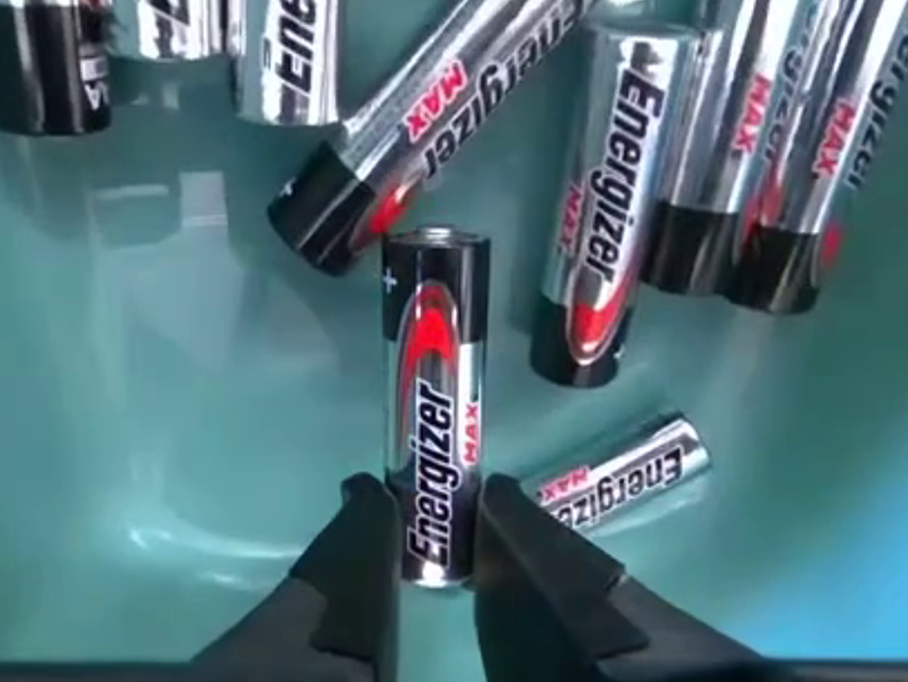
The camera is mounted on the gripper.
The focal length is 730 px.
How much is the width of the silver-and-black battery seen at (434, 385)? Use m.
Approximately 0.012 meters.

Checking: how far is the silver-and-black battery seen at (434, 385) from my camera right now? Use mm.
The depth is 96 millimeters.

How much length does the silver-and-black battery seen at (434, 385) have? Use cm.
Best guess, 4.9 centimeters.

